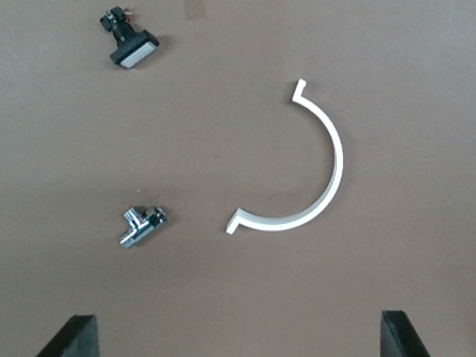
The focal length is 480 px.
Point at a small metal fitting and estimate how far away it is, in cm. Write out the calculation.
Pixel: (142, 220)
Edge pixels: (128, 209), (147, 234)
Span in pixels = √((147 − 128)² + (234 − 209)²) = 31 px
Physical span ≈ 3.6 cm
Depth = focal length × physical span / span in pixels = 480 × 3.6 / 31 = 55.7 cm
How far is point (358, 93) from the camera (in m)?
0.56
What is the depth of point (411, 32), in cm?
55.4
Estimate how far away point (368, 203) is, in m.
0.57
